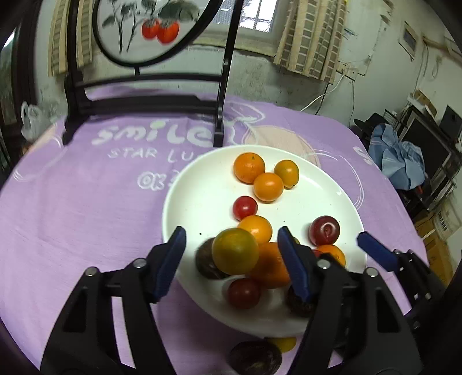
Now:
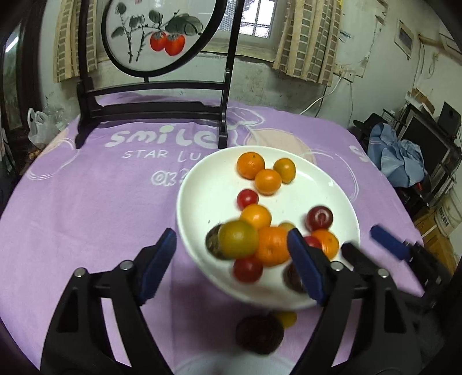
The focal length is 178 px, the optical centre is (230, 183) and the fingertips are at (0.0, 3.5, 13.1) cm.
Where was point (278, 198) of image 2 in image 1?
[279, 206]
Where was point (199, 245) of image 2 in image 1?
[187, 263]
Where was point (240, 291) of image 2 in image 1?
[233, 317]
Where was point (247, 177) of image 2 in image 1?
[245, 181]
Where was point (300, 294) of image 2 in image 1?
[303, 318]
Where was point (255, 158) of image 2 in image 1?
[254, 159]
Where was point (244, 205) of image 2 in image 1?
[241, 216]
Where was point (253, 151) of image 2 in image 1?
[252, 151]
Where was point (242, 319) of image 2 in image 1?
[237, 345]
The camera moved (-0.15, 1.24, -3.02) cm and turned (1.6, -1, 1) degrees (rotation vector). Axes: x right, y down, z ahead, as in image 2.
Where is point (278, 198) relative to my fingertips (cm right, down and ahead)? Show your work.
In image 1: (279, 206)
Lens distortion: small
Corrected for the turn = (279, 206) rotated by (-1.6, 1, -1) degrees = (283, 210)
Shift in y = 210 - 198 = 12 px
Pixels from centre = 210 - 183 = 27 px
Depth = (focal length · move down - pixels from centre · move ahead) / shift = (178 · 1.24 - 27 · (-3.02)) / 12 = (220.72 - (-81.54)) / 12 = 302.26 / 12 = 25.2 cm
Right of the camera ≈ 7.0 cm
Down from the camera ≈ 2.3 cm
From the fingertips = (right, down, depth) - fingertips = (7.0, 2.3, 25.2) - (0.0, 3.5, 13.1) = (7.0, -1.2, 12.1) cm
Between the fingers? no
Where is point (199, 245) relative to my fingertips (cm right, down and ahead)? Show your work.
In image 1: (187, 263)
Lens distortion: too large to triangulate
Estimated depth ≈ 17.7 cm
Right of the camera ≈ -3.3 cm
Down from the camera ≈ 6.5 cm
From the fingertips = (right, down, depth) - fingertips = (-3.3, 6.5, 17.7) - (0.0, 3.5, 13.1) = (-3.3, 3.0, 4.6) cm
Between the fingers? no
